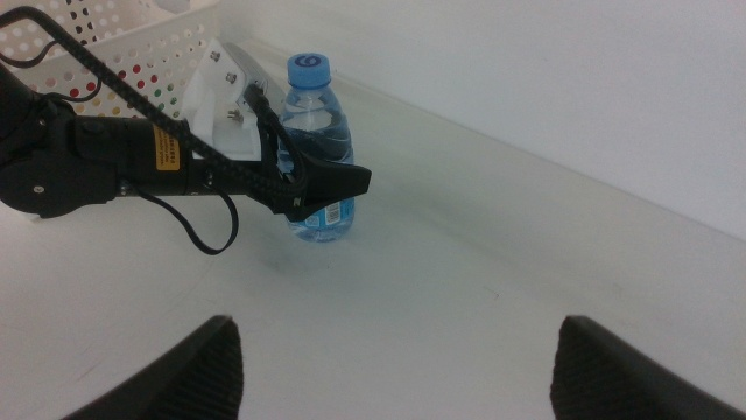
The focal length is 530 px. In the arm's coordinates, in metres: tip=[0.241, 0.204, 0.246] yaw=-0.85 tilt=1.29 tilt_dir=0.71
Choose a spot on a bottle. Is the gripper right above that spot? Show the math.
Bottle: pixel (311, 105)
Going straight down, the gripper lands: below the image
Error right in the image ~ -0.051 m
Error up in the image ~ 0.287 m
Image right, in the arm's axes = (cos(yaw), sin(yaw)) = (cos(-0.85), sin(-0.85)) = (0.660, -0.751)
Image up, in the arm's axes = (-sin(yaw), cos(yaw)) = (0.751, 0.660)
Move = error right * image right + error up * image up = -0.051 * (0.660, -0.751) + 0.287 * (0.751, 0.660) = (0.182, 0.228) m
Goal = tip + move = (0.241, 0.204) + (0.182, 0.228) = (0.423, 0.432) m
Distance to move = sqrt(0.182**2 + 0.228**2) = 0.292 m
Lined up (within 0.02 m)? 0.292 >= 0.02, so no
